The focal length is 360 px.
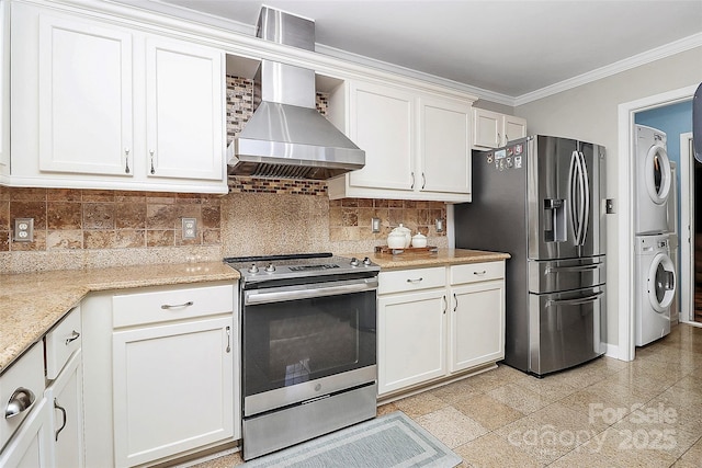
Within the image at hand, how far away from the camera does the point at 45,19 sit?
162 cm

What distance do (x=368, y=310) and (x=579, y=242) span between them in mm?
1860

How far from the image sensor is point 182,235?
7.18 ft

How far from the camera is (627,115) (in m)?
2.94

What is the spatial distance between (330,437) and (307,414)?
188 millimetres

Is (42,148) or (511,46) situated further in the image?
(511,46)

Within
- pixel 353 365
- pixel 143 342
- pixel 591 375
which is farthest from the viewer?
pixel 591 375

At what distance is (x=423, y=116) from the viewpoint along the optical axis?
107 inches

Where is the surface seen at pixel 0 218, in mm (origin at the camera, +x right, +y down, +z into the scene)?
(-1742, -76, 1780)

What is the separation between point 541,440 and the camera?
189cm

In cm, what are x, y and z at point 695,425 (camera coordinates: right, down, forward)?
(192, 107, 199)

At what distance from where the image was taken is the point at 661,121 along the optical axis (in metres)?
4.11

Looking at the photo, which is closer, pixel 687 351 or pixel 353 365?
pixel 353 365

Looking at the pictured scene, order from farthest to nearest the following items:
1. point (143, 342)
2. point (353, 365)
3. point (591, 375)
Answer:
1. point (591, 375)
2. point (353, 365)
3. point (143, 342)

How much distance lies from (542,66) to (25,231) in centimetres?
379

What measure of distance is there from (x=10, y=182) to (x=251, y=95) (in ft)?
4.52

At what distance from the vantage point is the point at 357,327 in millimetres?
2086

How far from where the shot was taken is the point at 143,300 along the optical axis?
1.57 m

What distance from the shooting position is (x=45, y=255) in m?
1.87

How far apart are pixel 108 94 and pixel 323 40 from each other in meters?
1.49

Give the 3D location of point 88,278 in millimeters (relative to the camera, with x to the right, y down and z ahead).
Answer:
(-1178, 202, 1606)

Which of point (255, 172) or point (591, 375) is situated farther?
point (591, 375)

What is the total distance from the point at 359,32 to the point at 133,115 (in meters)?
1.57
